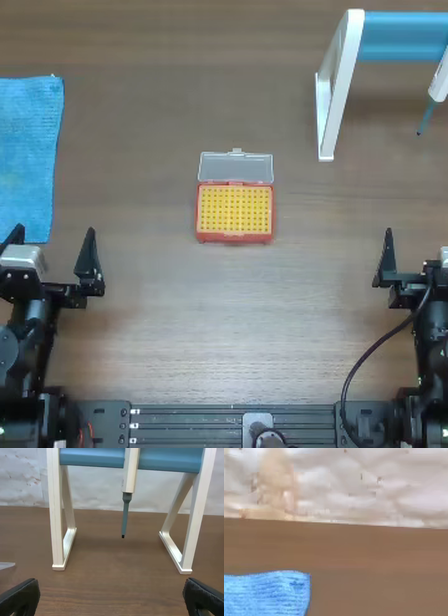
Operator: Is pixel (401,466) at a shallower depth than pixel (293,603)?
Robot: nope
Operator: For this image, determine the depth of pixel (377,546).
Robot: 54.6 centimeters
Operator: Work out how far pixel (391,489) is from the camera's viewpoint.
Robot: 60.0 centimeters
Operator: From the viewpoint of this shot, is pixel (409,478) under 41 centimeters away?
Robot: nope
Operator: Estimate the camera's range to pixel (337,525).
Robot: 61.0 centimeters
Operator: how far away is pixel (337,525) from pixel (377,546)
Robot: 9.2 centimeters
Operator: Tell me how far into the scene pixel (290,467) sits, measured from the camera.
Robot: 59.0 centimeters
